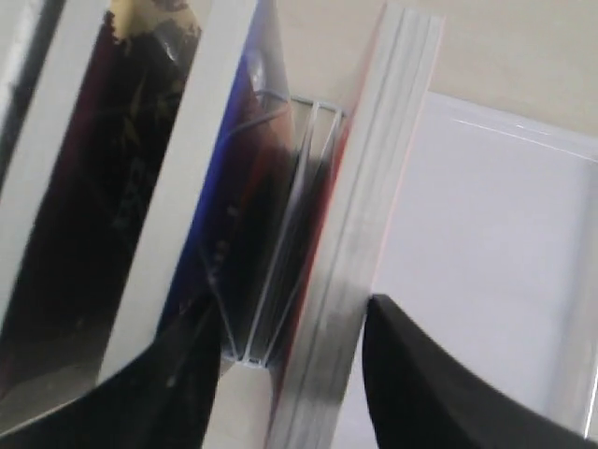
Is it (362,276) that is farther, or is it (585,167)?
(585,167)

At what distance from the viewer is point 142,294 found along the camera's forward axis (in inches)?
4.54

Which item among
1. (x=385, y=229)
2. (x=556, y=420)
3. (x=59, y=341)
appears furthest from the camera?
(x=556, y=420)

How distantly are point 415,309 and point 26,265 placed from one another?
0.863ft

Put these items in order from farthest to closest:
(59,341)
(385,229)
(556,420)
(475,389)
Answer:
(556,420)
(59,341)
(385,229)
(475,389)

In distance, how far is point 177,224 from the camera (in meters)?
0.117

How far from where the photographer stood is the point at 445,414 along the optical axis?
6.9cm

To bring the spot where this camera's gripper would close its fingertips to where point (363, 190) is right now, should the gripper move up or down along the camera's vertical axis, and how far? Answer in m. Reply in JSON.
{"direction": "up", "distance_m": 0.036}

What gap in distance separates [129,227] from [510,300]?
0.884 feet

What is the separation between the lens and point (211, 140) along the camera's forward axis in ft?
0.393

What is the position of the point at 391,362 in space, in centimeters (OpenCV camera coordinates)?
(1.9, 3.2, 9.4)

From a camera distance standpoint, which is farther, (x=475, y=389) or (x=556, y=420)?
(x=556, y=420)

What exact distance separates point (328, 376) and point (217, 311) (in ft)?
0.105

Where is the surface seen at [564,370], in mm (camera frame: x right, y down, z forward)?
(184, 114, 320)

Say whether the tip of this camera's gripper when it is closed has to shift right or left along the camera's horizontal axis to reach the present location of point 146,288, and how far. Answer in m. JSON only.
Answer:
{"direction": "left", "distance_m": 0.037}

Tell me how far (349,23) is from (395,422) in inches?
12.57

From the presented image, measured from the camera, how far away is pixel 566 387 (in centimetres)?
31.9

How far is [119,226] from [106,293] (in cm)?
2.5

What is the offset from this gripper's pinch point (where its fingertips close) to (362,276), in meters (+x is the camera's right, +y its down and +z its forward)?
(0.017, -0.014, -0.003)

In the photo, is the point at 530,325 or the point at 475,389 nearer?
the point at 475,389

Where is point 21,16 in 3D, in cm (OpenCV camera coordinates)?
(-7.0, -4.8, 11.8)

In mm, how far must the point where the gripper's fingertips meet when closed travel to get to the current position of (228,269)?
76

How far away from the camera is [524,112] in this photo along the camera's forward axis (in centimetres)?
34.5

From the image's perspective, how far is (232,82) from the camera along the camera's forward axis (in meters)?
0.122

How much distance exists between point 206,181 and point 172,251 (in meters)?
0.020

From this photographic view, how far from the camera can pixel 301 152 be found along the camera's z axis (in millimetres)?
335

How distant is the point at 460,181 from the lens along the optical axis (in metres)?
0.336
